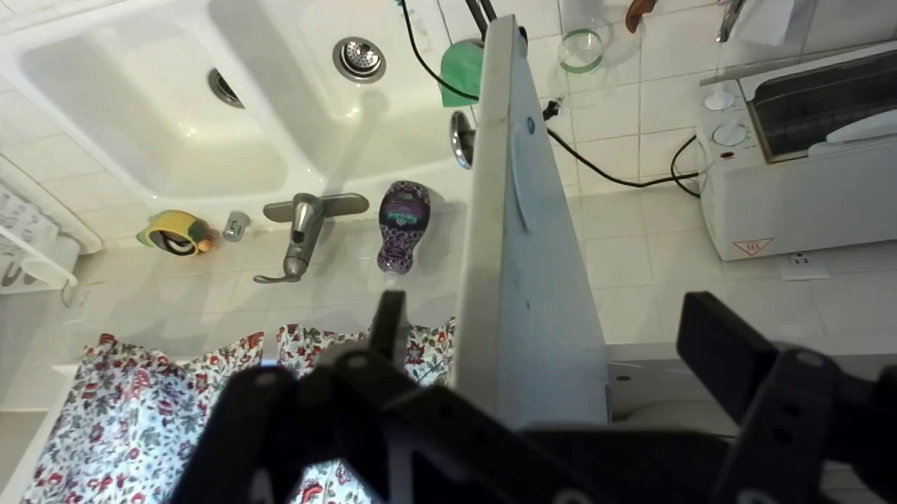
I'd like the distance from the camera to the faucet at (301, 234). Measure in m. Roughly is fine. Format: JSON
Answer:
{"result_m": 0.92}
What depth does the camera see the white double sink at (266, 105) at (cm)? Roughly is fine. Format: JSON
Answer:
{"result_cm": 98}
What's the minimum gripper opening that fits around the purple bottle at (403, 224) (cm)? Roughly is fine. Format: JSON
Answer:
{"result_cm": 9}
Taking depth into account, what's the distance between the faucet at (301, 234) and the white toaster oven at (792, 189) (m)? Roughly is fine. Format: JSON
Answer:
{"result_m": 0.77}
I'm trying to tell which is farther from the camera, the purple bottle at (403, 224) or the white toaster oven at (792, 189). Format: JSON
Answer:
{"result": "purple bottle"}
